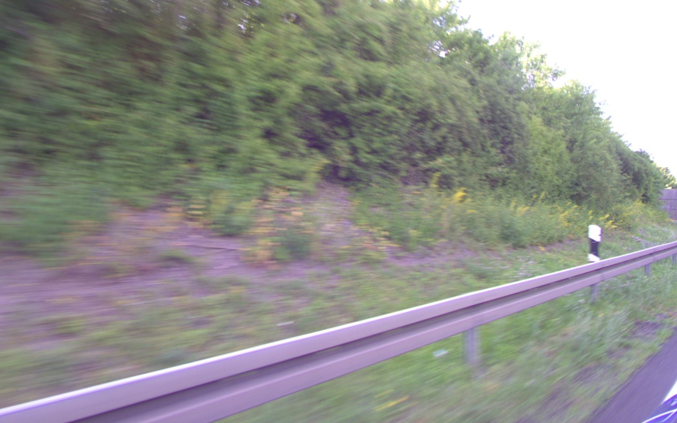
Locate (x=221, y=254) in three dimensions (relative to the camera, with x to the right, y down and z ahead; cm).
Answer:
(-157, 56, 571)

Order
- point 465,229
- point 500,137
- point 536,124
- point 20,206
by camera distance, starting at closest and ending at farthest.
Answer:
point 20,206 → point 465,229 → point 500,137 → point 536,124

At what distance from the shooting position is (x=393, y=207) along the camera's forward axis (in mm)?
9008

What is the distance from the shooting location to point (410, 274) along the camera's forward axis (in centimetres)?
746

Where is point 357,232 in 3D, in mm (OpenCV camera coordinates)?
(339, 376, 8147)

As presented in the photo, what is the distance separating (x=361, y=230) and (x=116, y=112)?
441cm

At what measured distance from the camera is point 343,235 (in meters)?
7.84

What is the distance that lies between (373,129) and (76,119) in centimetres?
628

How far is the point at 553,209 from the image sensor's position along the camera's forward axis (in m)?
16.6

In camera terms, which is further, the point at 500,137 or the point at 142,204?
the point at 500,137

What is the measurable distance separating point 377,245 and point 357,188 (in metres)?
2.62

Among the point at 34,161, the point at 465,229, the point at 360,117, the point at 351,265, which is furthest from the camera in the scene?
the point at 465,229

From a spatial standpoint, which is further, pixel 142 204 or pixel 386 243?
pixel 386 243

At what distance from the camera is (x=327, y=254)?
6.79 m

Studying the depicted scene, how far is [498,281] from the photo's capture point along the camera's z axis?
8.47 metres

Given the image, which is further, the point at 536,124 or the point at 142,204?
the point at 536,124

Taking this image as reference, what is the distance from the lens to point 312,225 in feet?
24.9

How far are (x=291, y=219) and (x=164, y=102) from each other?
8.61 ft

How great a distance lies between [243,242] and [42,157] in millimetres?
3070

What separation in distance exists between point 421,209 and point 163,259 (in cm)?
587

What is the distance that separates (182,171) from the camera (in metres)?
6.48

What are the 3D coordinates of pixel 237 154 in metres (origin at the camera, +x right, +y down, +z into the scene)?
(-1.71, -0.92, 7.20)

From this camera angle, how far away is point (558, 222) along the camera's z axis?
15646mm
